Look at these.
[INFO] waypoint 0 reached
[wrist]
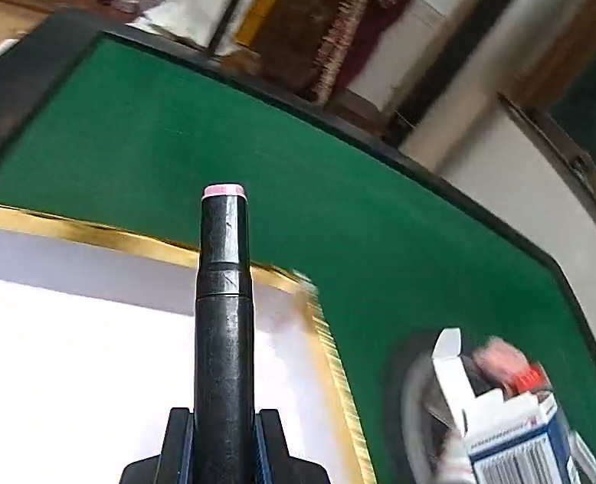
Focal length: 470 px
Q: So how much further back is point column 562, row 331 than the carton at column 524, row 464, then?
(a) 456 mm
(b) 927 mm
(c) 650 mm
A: a
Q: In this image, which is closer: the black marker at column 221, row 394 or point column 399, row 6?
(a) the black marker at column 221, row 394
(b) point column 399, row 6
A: a
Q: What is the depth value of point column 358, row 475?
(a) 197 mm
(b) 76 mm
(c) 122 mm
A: a
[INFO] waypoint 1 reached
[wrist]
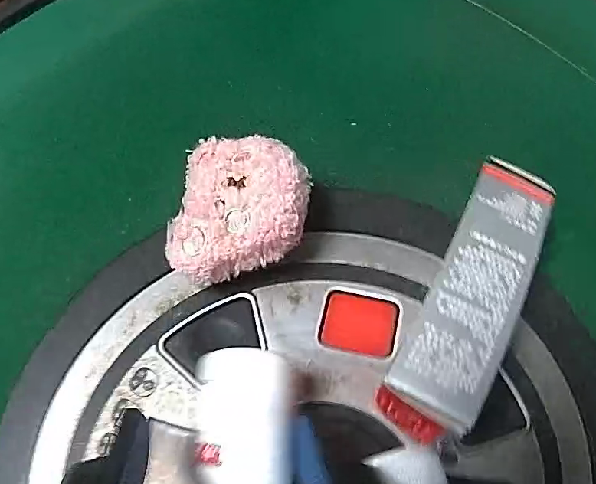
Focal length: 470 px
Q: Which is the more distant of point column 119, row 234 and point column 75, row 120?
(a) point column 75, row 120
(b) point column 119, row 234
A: a
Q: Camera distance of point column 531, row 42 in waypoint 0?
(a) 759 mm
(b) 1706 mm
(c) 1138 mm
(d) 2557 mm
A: b
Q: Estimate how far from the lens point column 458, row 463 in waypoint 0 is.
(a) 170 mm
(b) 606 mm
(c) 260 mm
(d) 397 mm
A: c
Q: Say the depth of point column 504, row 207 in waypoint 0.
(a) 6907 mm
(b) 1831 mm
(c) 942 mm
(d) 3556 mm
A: b
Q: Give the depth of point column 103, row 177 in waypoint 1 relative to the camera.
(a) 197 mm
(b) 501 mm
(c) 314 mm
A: a
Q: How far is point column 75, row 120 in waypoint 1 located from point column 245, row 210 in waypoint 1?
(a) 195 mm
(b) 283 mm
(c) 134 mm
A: c
